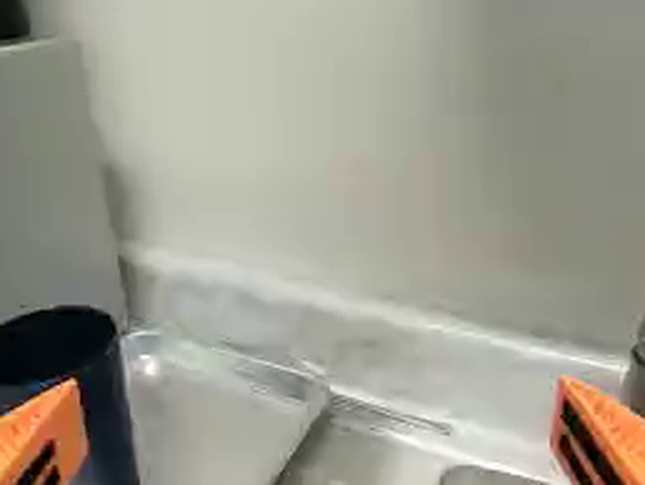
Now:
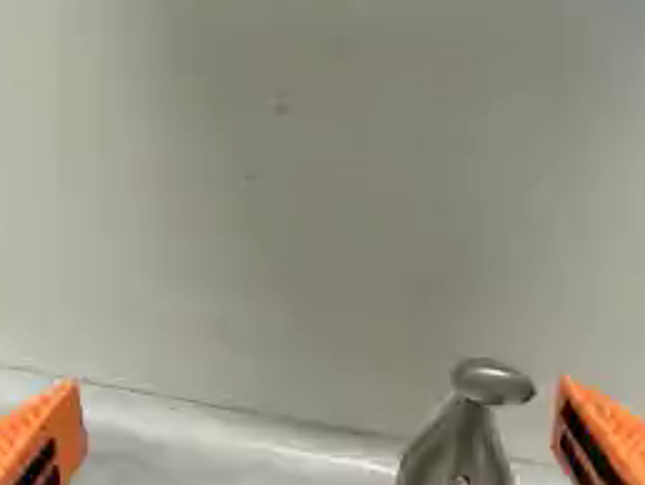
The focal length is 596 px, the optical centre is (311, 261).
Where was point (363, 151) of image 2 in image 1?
[614, 115]
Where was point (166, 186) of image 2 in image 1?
[452, 137]
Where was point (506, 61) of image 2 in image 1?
out of view
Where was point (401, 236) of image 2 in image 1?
[633, 180]
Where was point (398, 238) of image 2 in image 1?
[631, 181]
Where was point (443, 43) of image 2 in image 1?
out of view
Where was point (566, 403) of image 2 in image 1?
on the gripper
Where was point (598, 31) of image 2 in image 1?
out of view
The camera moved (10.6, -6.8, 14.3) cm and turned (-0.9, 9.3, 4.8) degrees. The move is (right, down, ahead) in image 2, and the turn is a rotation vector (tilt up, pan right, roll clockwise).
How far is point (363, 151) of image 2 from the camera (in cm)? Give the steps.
Same point in image 1: (614, 115)
Lens distortion: small
Without the rotation = (614, 115) rotated by (0.9, -9.3, -4.8) degrees = (489, 95)
Shift in x = 489 - 363 = 126 px
Pixels from centre = 489 - 311 = 178 px
Depth = (focal length * move right - pixels from centre * move ahead) / shift = (596 * 10.6 - 178 * 14.3) / 126 = (6317.6 - 2545.4) / 126 = 3772.2 / 126 = 29.9 cm
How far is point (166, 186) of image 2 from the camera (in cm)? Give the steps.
Same point in image 1: (452, 137)
Lens distortion: small
Without the rotation = (452, 137) rotated by (0.9, -9.3, -4.8) degrees = (342, 123)
Shift in x = 342 - 166 = 176 px
Pixels from centre = 342 - 311 = 31 px
Depth = (focal length * move right - pixels from centre * move ahead) / shift = (596 * 10.6 - 31 * 14.3) / 176 = (6317.6 - 443.3) / 176 = 5874.3 / 176 = 33.4 cm
